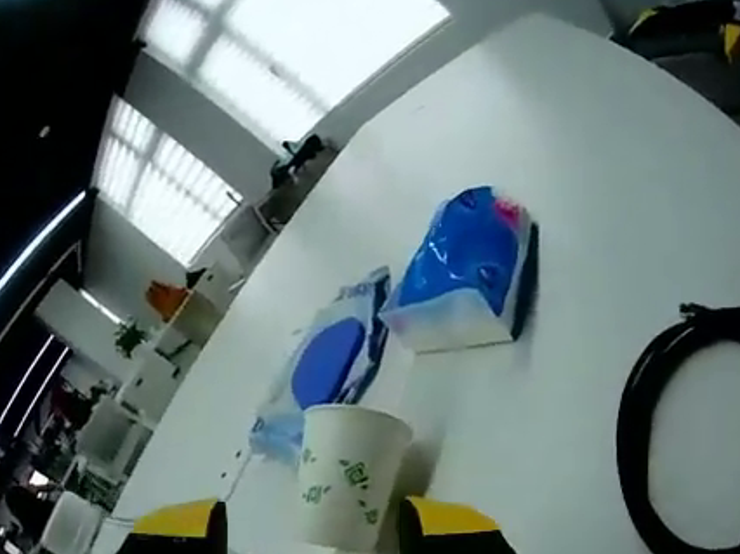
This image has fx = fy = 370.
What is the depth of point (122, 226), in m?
4.690
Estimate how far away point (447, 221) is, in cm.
26.4
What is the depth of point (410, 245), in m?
0.447
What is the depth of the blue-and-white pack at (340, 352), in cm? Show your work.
Real span ≈ 22.3 cm
Edge pixels: (274, 459), (388, 276)
Span in pixels = √((388 - 274)² + (459 - 276)²) = 216 px
Distance from the camera = focal length · real span / span in pixels = 370 · 22.3 / 216 = 38.2 cm
